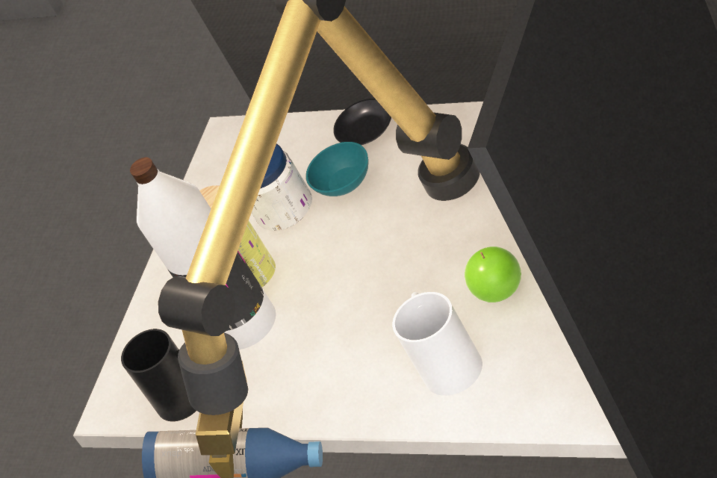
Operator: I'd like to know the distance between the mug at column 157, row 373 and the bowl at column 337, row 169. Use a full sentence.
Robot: distance from the mug at column 157, row 373 to the bowl at column 337, row 169 is roughly 0.43 meters
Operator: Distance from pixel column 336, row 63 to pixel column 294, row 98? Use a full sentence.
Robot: The direct distance between pixel column 294, row 98 and pixel column 336, row 63 works out to 0.12 meters.
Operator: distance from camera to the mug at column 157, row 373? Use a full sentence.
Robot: As far as I can tell, the mug at column 157, row 373 is 2.89 meters from the camera.
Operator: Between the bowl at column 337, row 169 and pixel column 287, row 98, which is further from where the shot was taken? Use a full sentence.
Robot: Comparing how far pixel column 287, row 98 and the bowl at column 337, row 169 are from the camera, the farther is the bowl at column 337, row 169.
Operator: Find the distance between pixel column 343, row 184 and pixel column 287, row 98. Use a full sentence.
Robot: Pixel column 343, row 184 and pixel column 287, row 98 are 0.45 meters apart.
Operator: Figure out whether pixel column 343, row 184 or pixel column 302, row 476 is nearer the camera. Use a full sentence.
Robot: From the camera's viewpoint, the closer of pixel column 302, row 476 and pixel column 343, row 184 is pixel column 343, row 184.
